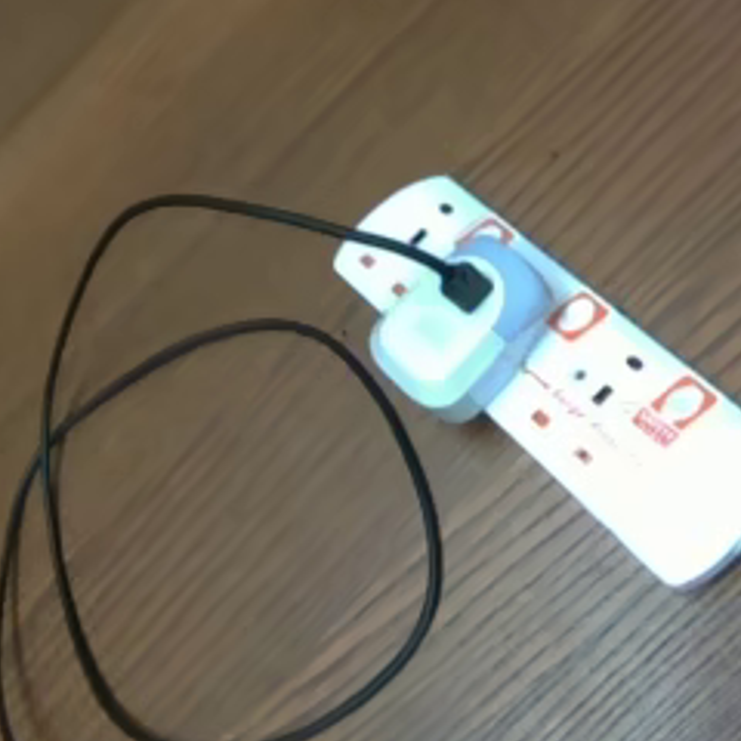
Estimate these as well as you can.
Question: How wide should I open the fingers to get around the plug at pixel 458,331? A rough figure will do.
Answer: About 0.07 m.

